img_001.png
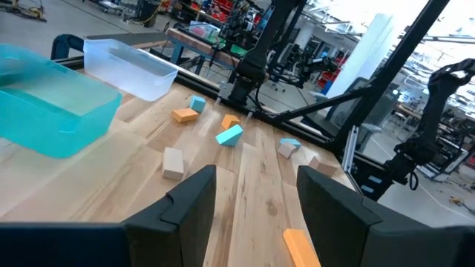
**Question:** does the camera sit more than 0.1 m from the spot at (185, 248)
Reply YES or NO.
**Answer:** NO

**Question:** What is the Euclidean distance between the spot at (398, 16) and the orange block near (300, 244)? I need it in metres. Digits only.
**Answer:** 4.11

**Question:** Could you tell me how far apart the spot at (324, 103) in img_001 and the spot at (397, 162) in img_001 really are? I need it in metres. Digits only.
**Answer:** 0.35

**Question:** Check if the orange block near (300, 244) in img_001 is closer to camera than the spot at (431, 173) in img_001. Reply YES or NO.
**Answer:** YES

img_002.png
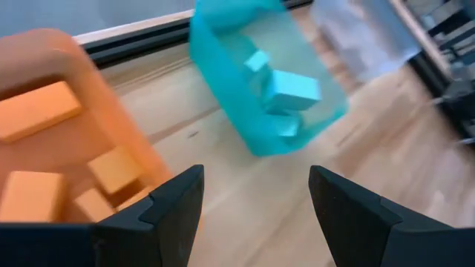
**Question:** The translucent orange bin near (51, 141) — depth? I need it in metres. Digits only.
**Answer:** 0.21

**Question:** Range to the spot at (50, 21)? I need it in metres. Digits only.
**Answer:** 1.05

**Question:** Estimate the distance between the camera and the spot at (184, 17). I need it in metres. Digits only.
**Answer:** 0.30

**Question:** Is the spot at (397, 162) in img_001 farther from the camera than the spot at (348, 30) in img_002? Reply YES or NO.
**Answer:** YES

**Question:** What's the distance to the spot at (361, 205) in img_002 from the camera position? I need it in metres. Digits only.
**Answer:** 0.07

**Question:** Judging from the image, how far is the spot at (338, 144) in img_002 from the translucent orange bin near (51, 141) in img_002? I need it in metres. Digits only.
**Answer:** 0.34

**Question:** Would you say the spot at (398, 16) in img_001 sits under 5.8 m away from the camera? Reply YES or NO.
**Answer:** YES

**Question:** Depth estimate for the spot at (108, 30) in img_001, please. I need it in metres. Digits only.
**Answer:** 4.01

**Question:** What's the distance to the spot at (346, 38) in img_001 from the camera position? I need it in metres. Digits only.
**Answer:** 4.01

